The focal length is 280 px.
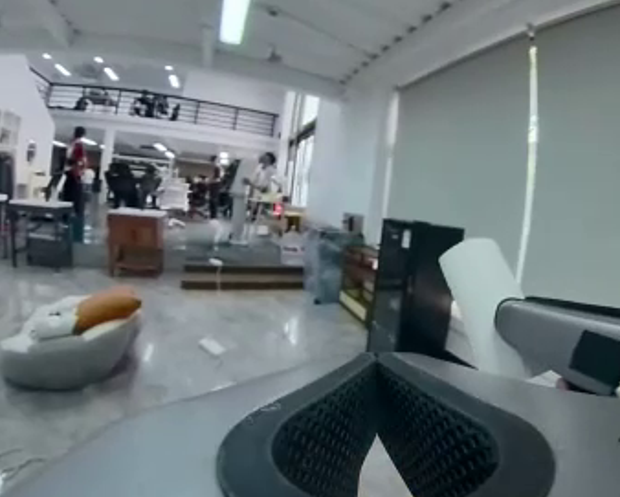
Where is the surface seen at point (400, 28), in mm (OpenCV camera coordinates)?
(790, -2131, 2098)

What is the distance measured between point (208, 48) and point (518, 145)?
10.745 feet

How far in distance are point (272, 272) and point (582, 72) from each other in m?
3.60

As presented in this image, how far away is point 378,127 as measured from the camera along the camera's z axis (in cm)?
291.8

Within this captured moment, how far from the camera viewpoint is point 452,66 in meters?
2.01

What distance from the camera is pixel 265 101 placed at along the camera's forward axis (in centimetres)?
716.8

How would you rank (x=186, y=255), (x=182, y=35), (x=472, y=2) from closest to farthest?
(x=472, y=2)
(x=182, y=35)
(x=186, y=255)

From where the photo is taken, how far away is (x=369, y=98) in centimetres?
312.2

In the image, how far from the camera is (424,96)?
94.73 inches

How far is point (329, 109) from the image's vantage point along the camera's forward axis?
4.42 m

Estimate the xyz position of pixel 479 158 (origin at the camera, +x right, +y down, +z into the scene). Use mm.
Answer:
(1293, -689, 1809)

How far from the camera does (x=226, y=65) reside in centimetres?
308.2

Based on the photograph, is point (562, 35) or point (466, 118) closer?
point (562, 35)

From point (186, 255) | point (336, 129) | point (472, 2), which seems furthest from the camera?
point (336, 129)

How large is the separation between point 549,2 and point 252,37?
2.88 m

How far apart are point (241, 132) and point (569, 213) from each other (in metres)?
7.45

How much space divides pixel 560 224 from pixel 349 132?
297.9cm

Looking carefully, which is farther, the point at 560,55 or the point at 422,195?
the point at 422,195

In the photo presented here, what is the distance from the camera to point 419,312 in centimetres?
156.0

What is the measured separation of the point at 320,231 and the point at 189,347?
1.65m

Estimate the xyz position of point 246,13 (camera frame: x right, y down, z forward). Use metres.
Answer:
(-0.589, -1.810, 1.780)

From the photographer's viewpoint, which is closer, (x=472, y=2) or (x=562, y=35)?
(x=562, y=35)

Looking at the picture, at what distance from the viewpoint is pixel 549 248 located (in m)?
1.30
